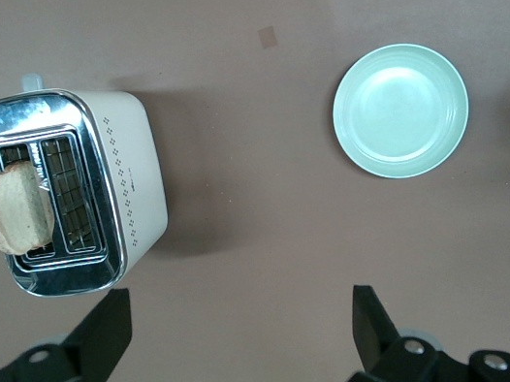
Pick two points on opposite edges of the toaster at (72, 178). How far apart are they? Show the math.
Real size ≈ 24.4 cm
Edges: (50, 89), (100, 289)
Apparent size = √((100 − 50)² + (289 − 89)²) = 206 px
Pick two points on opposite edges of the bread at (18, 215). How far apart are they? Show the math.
Real size ≈ 9.5 cm
Edges: (3, 172), (30, 249)
Apparent size = √((30 − 3)² + (249 − 172)²) = 82 px
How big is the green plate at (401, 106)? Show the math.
Real size ≈ 19.8 cm
Edges: (400, 44), (400, 177)
Apparent size = 177 − 44 = 133 px
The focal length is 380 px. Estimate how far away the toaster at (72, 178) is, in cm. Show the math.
Depth = focal length × real size ÷ apparent size = 380 × 24.4 ÷ 206 = 45.0 cm
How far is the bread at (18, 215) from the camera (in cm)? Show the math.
Depth = focal length × real size ÷ apparent size = 380 × 9.5 ÷ 82 = 44.0 cm
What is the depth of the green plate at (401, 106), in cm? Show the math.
Depth = focal length × real size ÷ apparent size = 380 × 19.8 ÷ 133 = 56.6 cm
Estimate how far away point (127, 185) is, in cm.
47.7
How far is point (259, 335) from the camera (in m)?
0.650
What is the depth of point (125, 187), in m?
0.470
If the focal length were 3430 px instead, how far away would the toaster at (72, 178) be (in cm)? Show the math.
Depth = focal length × real size ÷ apparent size = 3430 × 24.4 ÷ 206 = 406.3 cm
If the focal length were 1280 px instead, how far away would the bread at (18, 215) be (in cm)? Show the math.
Depth = focal length × real size ÷ apparent size = 1280 × 9.5 ÷ 82 = 148.3 cm
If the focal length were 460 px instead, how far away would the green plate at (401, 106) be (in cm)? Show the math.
Depth = focal length × real size ÷ apparent size = 460 × 19.8 ÷ 133 = 68.5 cm
